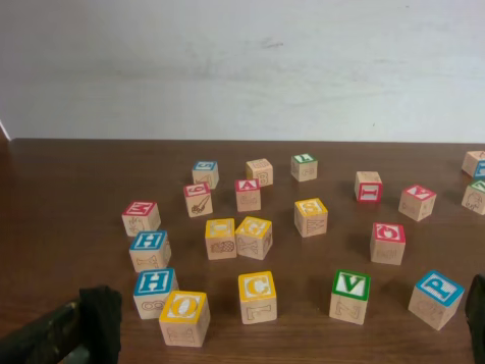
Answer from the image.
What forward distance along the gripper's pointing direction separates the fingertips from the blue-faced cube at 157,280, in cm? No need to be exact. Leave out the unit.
15
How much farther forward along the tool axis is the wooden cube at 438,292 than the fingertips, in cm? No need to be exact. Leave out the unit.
14
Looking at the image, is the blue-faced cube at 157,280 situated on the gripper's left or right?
left
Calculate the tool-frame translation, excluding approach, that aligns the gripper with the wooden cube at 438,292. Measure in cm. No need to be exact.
13 right, 13 down
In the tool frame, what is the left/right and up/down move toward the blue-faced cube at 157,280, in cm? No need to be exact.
11 left, 13 down
